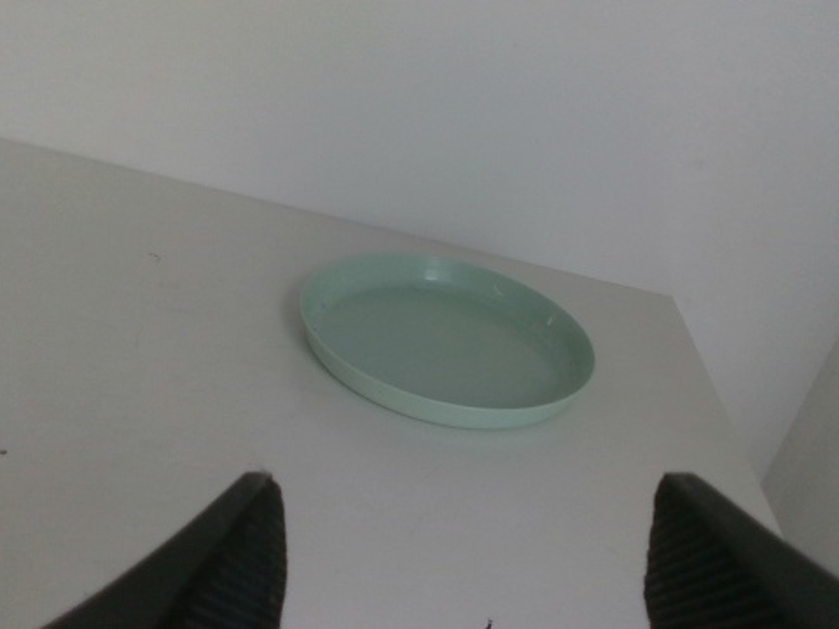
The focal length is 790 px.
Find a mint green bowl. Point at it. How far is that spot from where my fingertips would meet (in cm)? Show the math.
Where the fingertips would meet: pixel (468, 531), depth ≈ 11.9 cm
Mint green bowl: pixel (434, 332), depth ≈ 51.4 cm
Ahead = object depth - fingertip depth = 51.4 - 11.9 = 39.5 cm
Right of the fingertips ≈ 0.2 cm
Down from the fingertips ≈ -2.3 cm
Straight-line distance = √(ahead² + right² + down²) = √(39.5² + 0.2² + (-2.3)²) = 39.6 cm
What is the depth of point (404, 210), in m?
0.650
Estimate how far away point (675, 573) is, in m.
0.107
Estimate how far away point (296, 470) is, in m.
0.369
